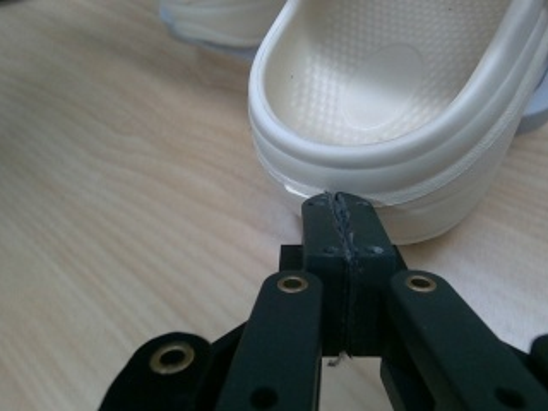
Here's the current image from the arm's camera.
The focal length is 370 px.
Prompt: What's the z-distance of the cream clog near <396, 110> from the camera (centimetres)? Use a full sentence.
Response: In camera coordinates, the cream clog near <396, 110> has a depth of 14.0 cm.

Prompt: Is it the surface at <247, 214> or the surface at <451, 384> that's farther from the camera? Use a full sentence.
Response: Of the surface at <247, 214> and the surface at <451, 384>, the more distant from the viewpoint is the surface at <247, 214>.

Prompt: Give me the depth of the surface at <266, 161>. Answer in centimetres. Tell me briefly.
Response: The surface at <266, 161> is at a depth of 12.6 cm.

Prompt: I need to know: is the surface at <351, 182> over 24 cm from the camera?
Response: Nope

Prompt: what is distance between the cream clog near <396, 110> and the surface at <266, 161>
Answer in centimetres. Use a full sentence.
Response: The real-world distance between the cream clog near <396, 110> and the surface at <266, 161> is approximately 5.6 cm.

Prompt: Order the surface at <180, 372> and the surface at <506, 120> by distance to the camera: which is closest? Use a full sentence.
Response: Weighing the surface at <180, 372> against the surface at <506, 120> for camera distance, the nearer is the surface at <180, 372>.

